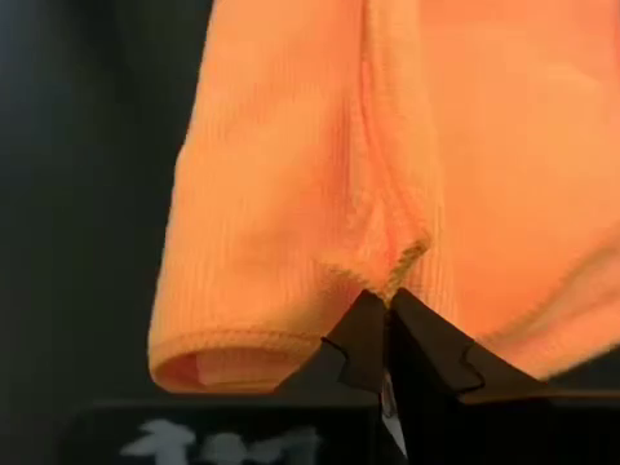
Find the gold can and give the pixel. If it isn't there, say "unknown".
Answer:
unknown
Give the depth of point (111, 268) relative to the camera. Use inches. No need to be exact. Answer in a sentence.
Answer:
The camera sees point (111, 268) at a depth of 6 inches.
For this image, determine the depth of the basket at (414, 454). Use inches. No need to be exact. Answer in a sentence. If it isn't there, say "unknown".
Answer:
unknown
Point to an orange towel, then give the depth in inches. If it isn't there, say "unknown".
Answer:
(314, 194), 5 inches
